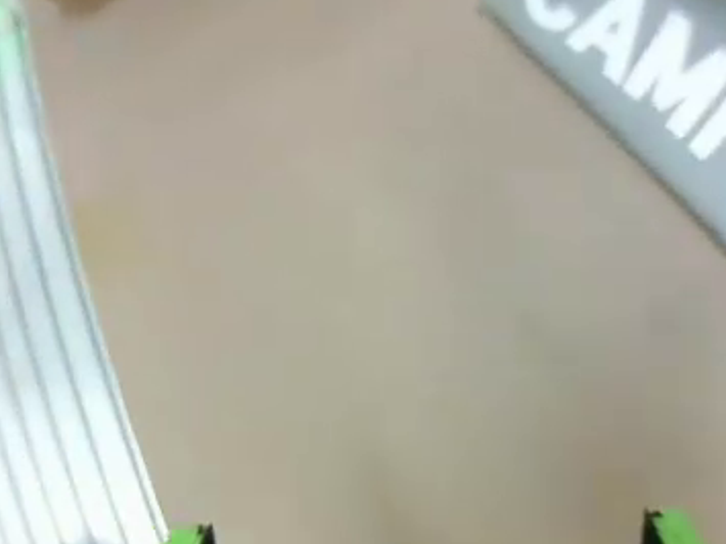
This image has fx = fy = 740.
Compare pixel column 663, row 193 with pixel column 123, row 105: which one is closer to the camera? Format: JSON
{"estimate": "pixel column 663, row 193"}
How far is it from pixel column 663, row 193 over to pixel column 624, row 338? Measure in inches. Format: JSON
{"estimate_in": 2.3}
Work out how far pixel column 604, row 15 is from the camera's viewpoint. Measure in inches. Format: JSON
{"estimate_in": 9.6}
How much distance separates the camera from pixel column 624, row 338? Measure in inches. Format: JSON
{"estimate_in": 10.7}
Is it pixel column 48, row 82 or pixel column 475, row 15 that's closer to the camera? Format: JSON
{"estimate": "pixel column 475, row 15"}
